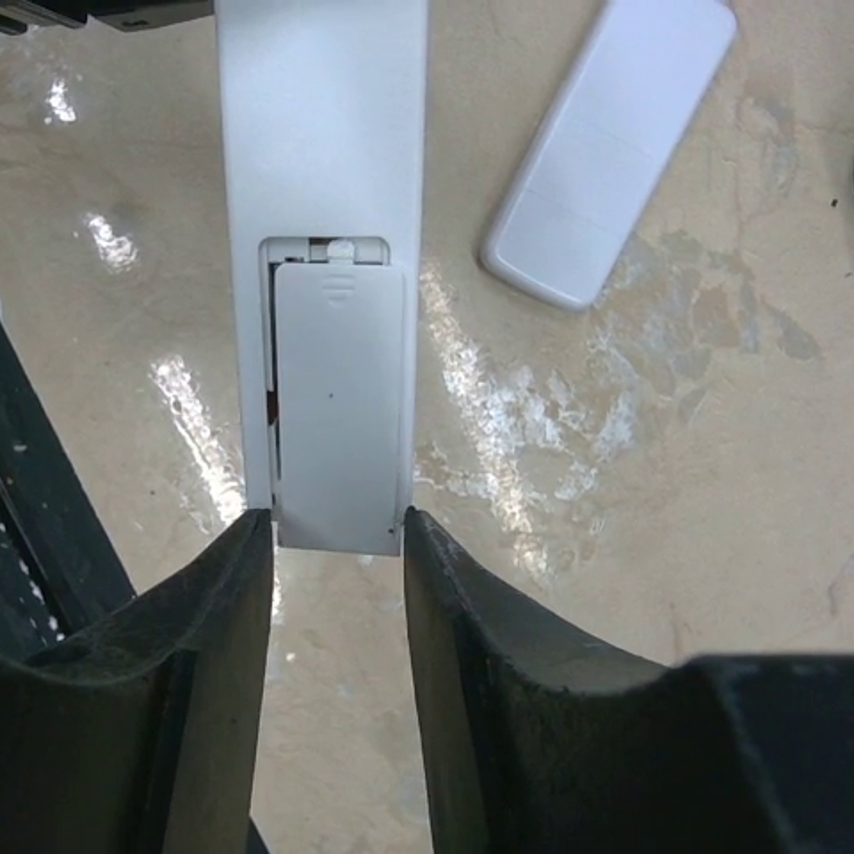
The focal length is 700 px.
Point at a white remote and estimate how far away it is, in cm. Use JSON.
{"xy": [616, 123], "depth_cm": 28.3}
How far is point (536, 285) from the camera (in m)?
0.295
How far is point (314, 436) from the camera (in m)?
0.141
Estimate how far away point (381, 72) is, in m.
0.114
